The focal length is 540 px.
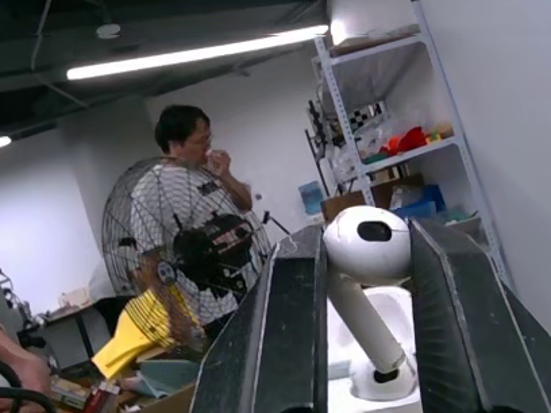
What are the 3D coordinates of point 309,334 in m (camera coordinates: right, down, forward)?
(0.004, 0.016, 0.066)

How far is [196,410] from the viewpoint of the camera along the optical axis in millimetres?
63

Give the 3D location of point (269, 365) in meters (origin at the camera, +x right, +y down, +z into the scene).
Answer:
(-0.001, 0.019, 0.064)

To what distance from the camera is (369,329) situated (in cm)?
10.3

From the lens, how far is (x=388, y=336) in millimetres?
103

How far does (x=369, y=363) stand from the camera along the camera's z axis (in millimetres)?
113

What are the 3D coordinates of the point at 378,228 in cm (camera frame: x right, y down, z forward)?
(2.0, 0.4, 10.0)

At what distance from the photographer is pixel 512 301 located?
68mm

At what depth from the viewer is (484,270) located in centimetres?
7.3

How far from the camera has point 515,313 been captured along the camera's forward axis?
6.7 cm

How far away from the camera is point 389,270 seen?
0.312ft

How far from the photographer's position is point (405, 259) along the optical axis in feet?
0.316
